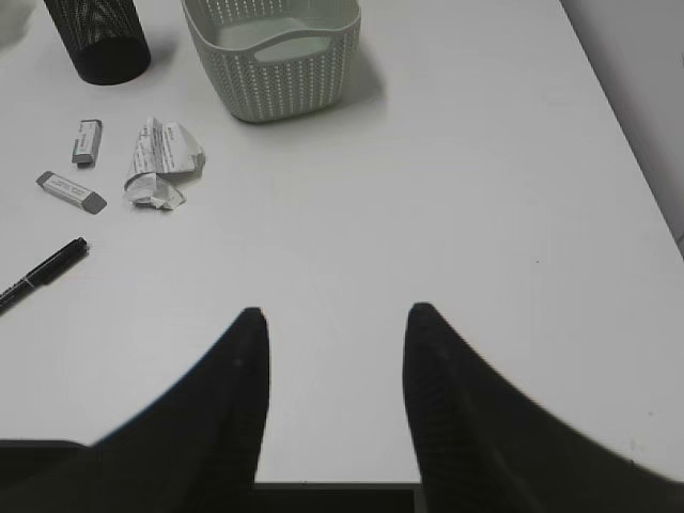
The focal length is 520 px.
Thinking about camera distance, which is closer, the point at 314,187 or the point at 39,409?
the point at 39,409

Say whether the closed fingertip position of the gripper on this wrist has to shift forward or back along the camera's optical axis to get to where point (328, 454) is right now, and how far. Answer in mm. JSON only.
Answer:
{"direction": "forward", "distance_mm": 201}

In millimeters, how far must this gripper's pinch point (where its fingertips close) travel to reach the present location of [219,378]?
40

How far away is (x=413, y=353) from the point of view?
4.31 inches

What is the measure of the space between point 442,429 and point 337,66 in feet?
1.402

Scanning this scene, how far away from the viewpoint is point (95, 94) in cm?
53.4

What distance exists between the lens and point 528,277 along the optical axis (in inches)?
15.62

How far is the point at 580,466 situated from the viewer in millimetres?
64

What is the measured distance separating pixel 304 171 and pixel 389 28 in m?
0.239

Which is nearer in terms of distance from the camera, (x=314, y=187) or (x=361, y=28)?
(x=314, y=187)

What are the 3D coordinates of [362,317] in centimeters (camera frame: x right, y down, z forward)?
(1.3, 5.8, 37.7)

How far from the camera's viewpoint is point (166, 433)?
0.072m

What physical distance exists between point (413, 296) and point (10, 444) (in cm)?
27.8

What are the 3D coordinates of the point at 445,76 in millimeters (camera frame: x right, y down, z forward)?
(104, -166, 545)

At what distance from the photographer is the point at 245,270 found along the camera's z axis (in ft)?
1.320

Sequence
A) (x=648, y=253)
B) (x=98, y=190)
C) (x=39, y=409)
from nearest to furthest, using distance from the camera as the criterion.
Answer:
(x=39, y=409) < (x=648, y=253) < (x=98, y=190)

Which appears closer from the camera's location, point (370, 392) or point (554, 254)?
point (370, 392)

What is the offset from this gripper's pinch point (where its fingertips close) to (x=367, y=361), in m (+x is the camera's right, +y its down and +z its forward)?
(0.017, 0.059, 0.236)

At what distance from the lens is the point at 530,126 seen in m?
0.497

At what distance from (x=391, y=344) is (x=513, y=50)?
14.69 inches

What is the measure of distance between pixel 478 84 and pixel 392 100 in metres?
0.091

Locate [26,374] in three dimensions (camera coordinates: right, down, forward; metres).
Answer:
(-0.213, 0.092, 0.355)

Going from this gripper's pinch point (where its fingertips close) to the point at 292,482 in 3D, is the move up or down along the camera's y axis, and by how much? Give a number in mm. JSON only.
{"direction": "down", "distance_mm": 120}

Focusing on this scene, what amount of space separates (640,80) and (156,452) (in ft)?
1.777

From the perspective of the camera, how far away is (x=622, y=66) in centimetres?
51.7

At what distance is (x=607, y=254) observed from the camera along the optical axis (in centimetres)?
40.8

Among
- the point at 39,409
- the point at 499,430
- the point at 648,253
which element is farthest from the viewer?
the point at 648,253
